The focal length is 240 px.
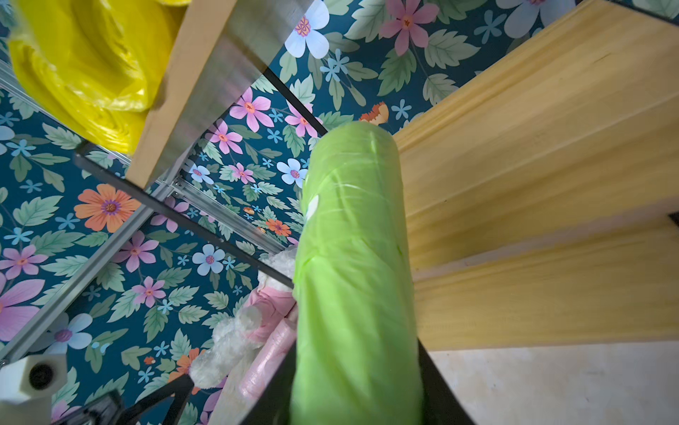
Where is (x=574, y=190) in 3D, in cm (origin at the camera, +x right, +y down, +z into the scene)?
(12.1, -0.8, 12.8)

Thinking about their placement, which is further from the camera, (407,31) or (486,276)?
(407,31)

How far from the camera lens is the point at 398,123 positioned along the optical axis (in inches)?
16.75

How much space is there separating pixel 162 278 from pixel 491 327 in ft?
2.498

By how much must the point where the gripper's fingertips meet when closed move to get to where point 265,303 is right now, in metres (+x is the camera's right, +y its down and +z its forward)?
(-0.188, 0.147, 0.430)

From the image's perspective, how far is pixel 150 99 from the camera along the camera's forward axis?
10.0 centimetres

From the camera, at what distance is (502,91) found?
213 millimetres

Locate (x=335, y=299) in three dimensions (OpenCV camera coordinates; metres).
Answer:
(-0.004, 0.027, 0.073)

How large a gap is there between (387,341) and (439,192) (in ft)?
0.506

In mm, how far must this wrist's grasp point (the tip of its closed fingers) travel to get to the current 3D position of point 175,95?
118

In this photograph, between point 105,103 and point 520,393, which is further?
point 520,393

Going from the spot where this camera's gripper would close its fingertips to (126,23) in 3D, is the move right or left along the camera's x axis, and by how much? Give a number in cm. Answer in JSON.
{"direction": "left", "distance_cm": 7.6}

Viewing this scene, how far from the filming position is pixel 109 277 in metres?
0.568

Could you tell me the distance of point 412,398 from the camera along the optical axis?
0.063 metres

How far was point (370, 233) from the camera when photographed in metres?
0.087

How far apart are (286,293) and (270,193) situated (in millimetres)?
259

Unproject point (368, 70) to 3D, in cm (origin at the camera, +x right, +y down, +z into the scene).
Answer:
(2.8, -20.0, 37.2)

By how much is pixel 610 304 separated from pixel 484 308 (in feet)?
0.348

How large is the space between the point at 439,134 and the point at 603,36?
125mm

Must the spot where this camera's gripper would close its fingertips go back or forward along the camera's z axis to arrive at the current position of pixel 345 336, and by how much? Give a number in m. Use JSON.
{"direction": "back", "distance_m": 0.028}

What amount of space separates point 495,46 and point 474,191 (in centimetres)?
25.2

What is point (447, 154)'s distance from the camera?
0.218 metres

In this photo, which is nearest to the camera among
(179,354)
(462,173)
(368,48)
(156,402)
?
(462,173)

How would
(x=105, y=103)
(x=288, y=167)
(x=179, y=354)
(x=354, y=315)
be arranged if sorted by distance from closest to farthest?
(x=354, y=315), (x=105, y=103), (x=288, y=167), (x=179, y=354)

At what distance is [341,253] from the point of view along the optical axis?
0.082m

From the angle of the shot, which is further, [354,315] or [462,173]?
[462,173]

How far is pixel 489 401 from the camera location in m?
0.241
